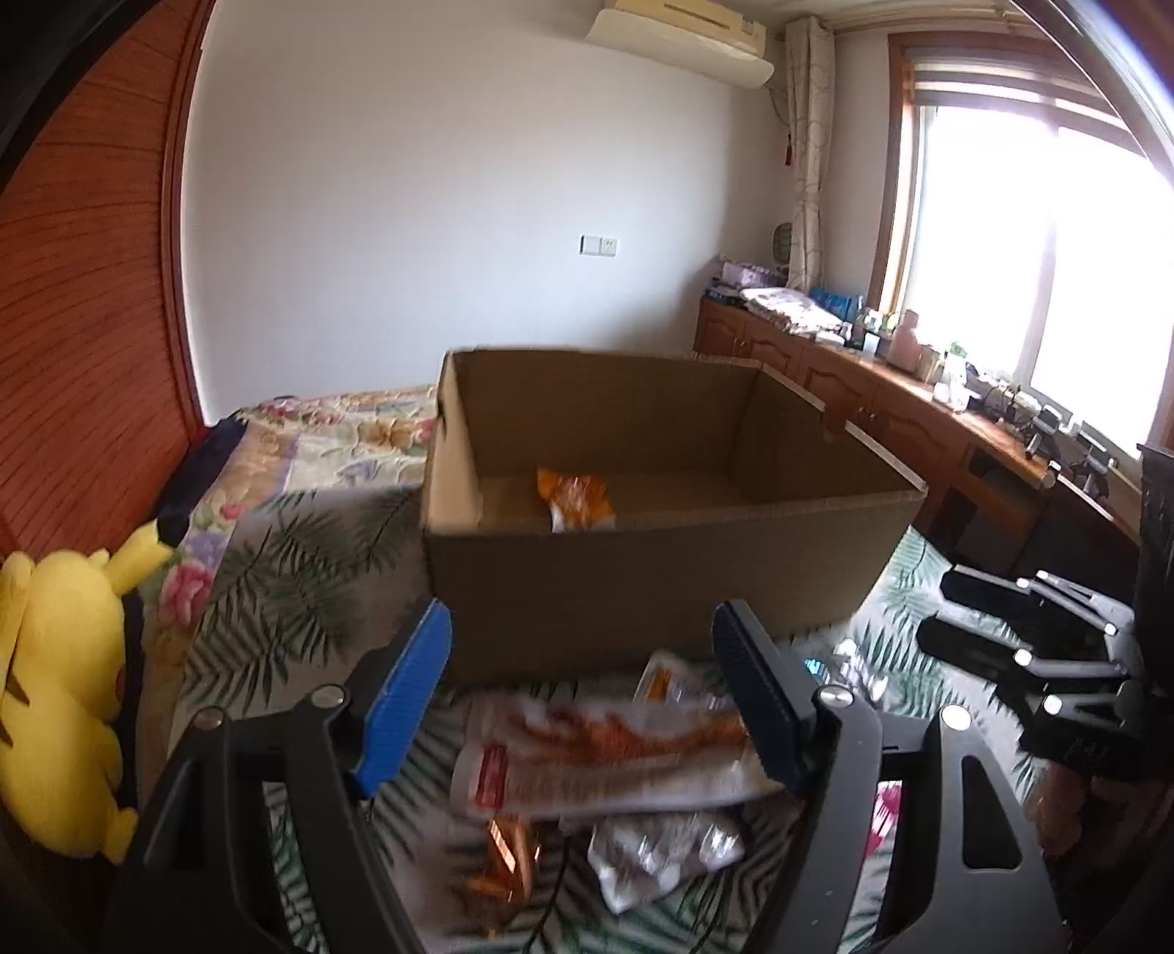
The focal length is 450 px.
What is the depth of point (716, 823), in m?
0.16
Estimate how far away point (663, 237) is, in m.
1.89
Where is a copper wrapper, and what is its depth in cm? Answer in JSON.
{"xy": [507, 859], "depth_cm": 14.0}
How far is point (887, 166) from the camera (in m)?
1.21
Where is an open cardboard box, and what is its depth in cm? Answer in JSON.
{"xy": [661, 580], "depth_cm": 20.5}
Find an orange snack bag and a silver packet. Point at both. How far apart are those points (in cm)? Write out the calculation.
Orange snack bag: at (577, 500), depth ≈ 37.4 cm
Silver packet: at (661, 852), depth ≈ 14.9 cm
Offset in the image plane ≈ 15.6 cm
Depth offset = 37.4 - 14.9 = 22.5 cm
Distance = √(offset in the image plane² + depth offset²) = √(15.6² + 22.5²) = 27.4 cm
